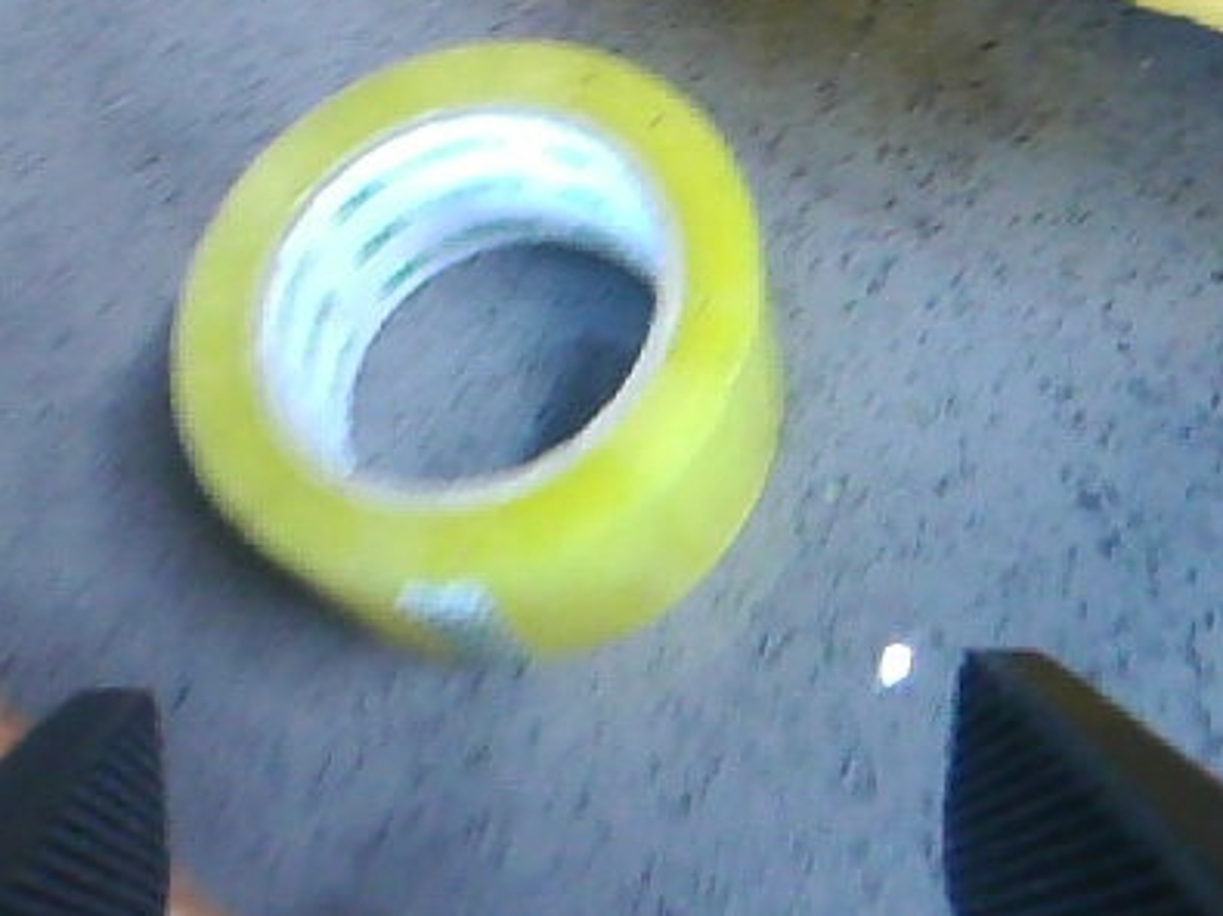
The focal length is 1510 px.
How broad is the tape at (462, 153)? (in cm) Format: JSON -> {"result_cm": 11.2}
